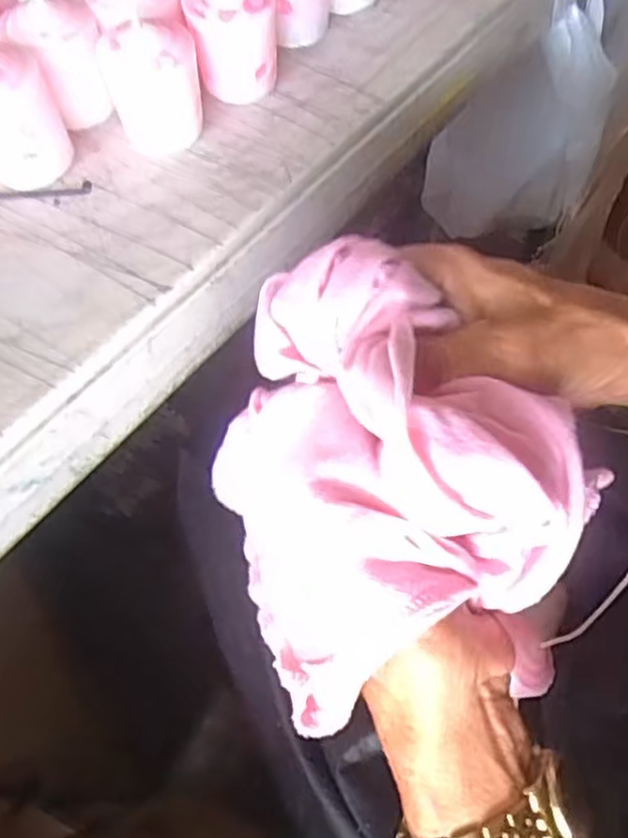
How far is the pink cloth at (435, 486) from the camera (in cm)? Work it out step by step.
Endpoints: (334, 241), (334, 735)
True span ≈ 15.0 cm
Apparent span = 735 - 241 = 494 px
Focal length ≈ 700 px
Depth = focal length · true span / apparent span = 700 · 15.0 / 494 = 21.3 cm
